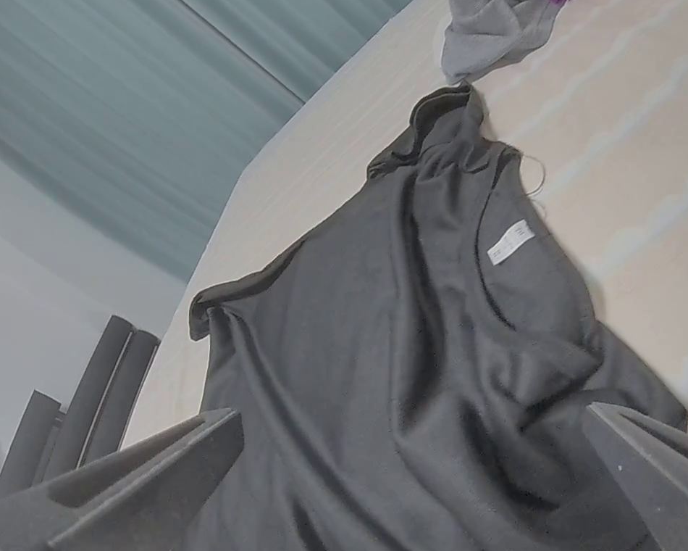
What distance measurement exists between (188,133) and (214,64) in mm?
406

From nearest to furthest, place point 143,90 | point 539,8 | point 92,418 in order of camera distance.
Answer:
point 539,8, point 143,90, point 92,418

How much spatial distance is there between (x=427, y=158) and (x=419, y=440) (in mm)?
265

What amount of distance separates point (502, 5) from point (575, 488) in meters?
0.429

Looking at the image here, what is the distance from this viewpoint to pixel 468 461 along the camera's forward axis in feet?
0.466

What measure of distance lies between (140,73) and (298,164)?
4.539 ft

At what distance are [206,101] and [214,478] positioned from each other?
1.933m

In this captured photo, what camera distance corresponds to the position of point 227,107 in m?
1.698

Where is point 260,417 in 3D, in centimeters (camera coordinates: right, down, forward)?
(-8.4, 14.0, 36.6)

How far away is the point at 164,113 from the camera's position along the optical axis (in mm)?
1736

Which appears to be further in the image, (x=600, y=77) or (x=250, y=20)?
(x=250, y=20)

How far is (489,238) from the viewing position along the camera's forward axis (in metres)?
0.247

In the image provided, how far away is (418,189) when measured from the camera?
0.330 metres

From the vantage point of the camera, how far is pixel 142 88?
1639 millimetres

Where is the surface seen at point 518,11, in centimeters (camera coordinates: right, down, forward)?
(18.2, -28.3, 31.5)

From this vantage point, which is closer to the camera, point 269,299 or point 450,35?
point 450,35

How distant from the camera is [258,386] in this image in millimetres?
389

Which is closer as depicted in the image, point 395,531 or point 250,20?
point 395,531

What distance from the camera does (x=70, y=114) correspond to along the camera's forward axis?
68.88 inches

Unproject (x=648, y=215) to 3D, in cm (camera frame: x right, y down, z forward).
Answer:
(16.1, -2.8, 15.8)

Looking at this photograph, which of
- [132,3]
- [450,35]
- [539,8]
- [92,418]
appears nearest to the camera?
[539,8]

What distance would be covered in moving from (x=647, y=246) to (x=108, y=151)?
240.6 cm

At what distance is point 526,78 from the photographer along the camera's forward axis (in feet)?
0.994
